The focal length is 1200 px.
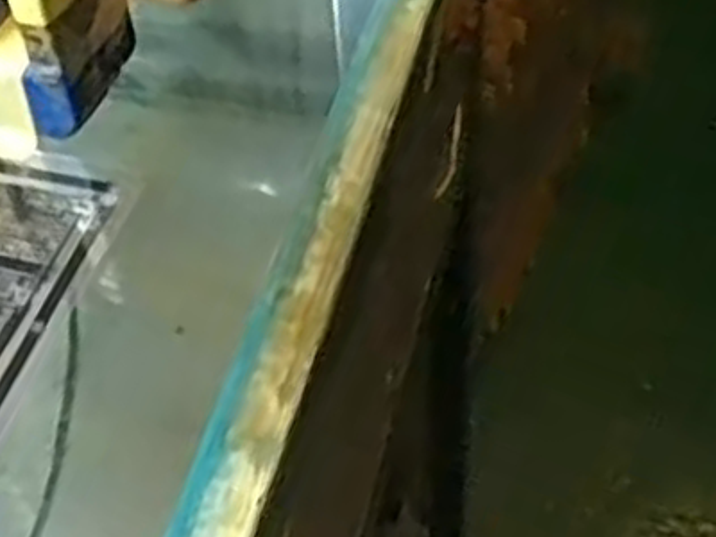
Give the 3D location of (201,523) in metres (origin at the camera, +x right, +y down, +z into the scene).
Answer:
(-0.042, 0.068, 0.325)

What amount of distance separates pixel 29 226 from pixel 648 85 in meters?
1.14

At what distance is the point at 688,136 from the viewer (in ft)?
4.79

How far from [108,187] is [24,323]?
6.2 cm

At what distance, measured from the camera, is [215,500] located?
330mm

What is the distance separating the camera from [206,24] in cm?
71.2

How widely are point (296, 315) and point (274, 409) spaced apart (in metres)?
0.03

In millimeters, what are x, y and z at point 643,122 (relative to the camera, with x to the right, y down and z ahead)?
(332, -172, 1416)

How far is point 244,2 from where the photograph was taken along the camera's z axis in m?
0.71

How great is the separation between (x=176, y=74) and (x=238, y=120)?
0.150 ft

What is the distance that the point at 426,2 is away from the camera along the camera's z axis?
0.47 m

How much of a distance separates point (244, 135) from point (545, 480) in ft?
2.20

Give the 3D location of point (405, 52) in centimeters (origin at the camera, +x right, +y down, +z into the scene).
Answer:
(1.8, -8.1, 44.7)

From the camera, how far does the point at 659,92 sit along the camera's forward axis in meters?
1.41

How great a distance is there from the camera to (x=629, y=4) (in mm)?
1372

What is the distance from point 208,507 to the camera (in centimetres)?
32.8

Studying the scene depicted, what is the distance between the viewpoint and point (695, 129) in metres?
1.46
